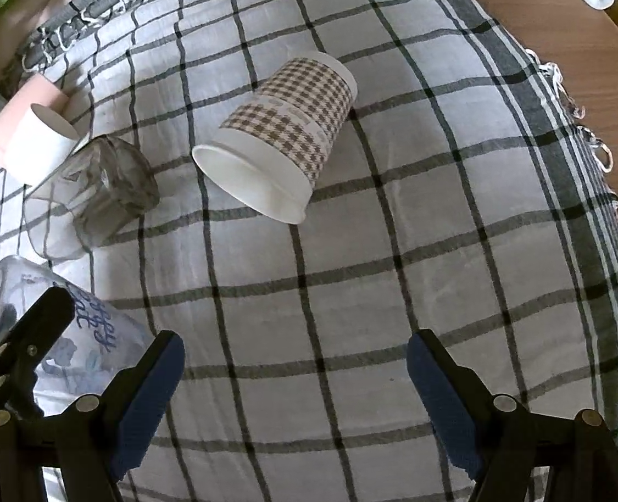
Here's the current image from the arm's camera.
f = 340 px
Prompt: Is the distance from the camera to point x=320, y=429 greater than the distance to point x=208, y=182?
Response: nope

Prompt: Locate the checked cloth with one point. Answer "missing" if you can't see it.
Response: x=345, y=305

Prompt: Tell me how far it is between point x=194, y=250 and point x=505, y=157.
Response: 223 millimeters

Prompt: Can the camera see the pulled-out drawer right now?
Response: nope

